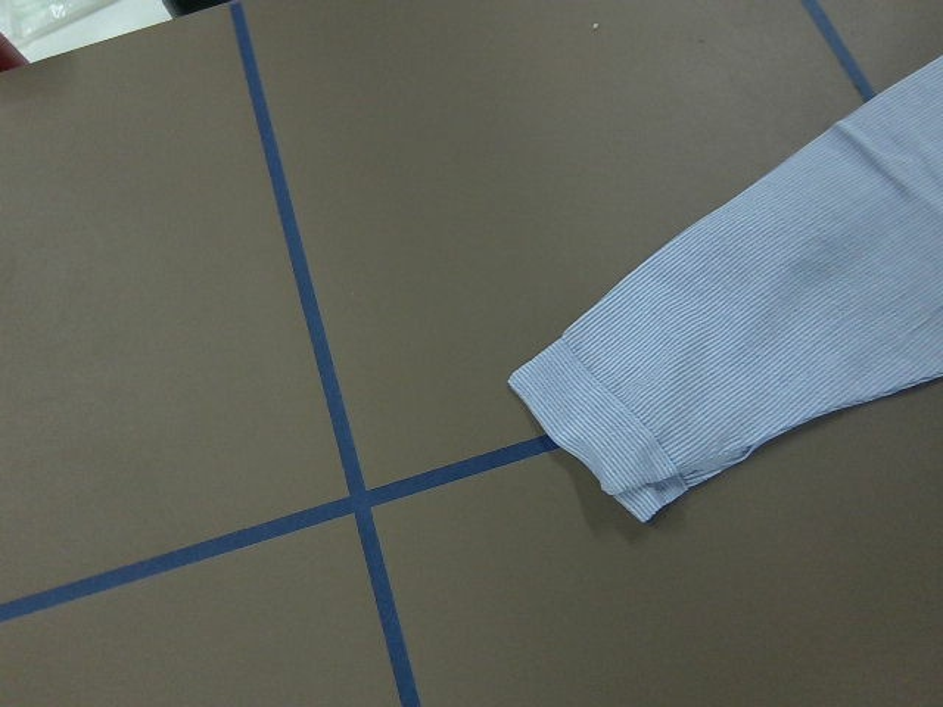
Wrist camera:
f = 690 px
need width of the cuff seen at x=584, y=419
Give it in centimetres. 4.1 cm
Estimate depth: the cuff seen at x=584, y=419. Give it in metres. 0.398 m
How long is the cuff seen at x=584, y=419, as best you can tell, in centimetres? 11.2 cm
